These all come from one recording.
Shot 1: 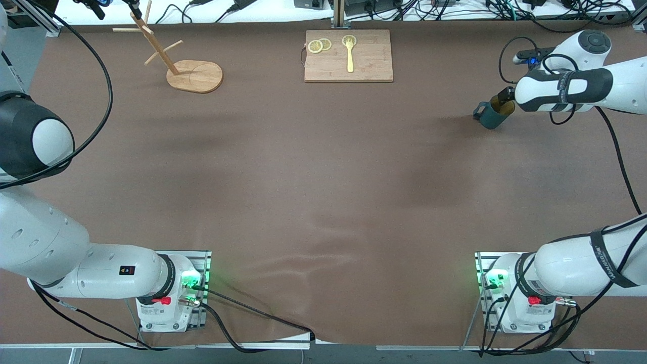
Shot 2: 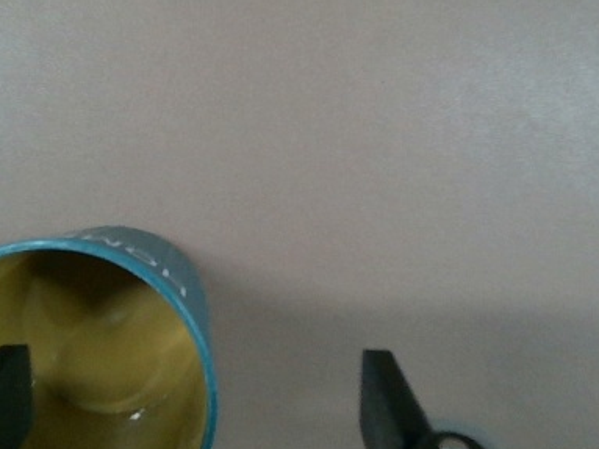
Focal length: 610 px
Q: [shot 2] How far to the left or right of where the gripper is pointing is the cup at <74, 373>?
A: left: 5 centimetres
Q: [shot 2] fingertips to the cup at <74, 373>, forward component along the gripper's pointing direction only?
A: about 7 centimetres
